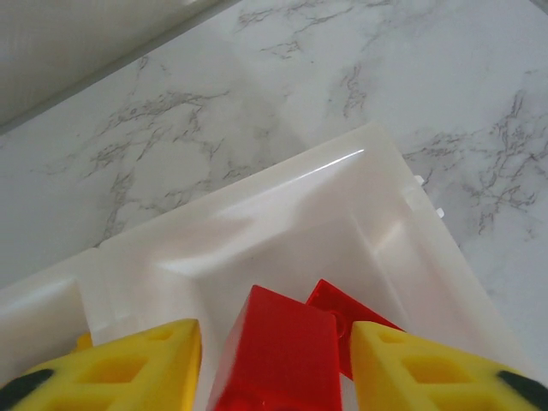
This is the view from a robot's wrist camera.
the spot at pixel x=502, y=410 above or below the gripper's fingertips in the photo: below
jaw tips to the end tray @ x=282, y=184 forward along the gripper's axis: 0.050m
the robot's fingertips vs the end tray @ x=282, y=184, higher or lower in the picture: lower
